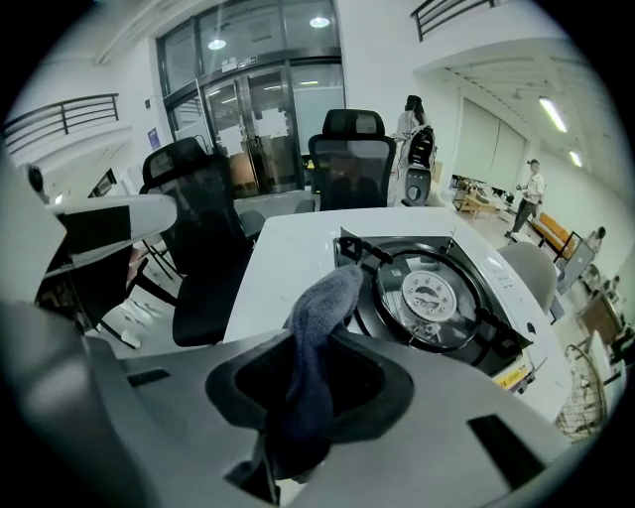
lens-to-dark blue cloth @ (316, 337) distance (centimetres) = 9.1
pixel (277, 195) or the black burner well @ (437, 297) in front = black burner well @ (437, 297)
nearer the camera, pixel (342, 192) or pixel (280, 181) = pixel (342, 192)
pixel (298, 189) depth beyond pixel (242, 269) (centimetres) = 222.0
